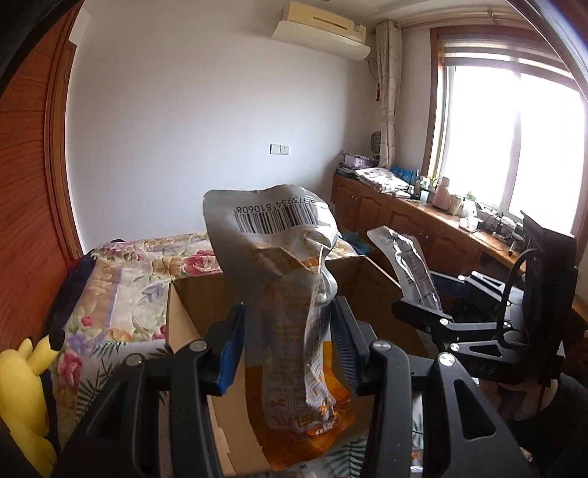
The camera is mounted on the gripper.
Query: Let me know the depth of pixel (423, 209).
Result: 129.7 cm
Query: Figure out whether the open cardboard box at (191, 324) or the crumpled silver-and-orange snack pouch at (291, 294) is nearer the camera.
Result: The crumpled silver-and-orange snack pouch
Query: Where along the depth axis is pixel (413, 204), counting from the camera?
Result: 137.0 cm
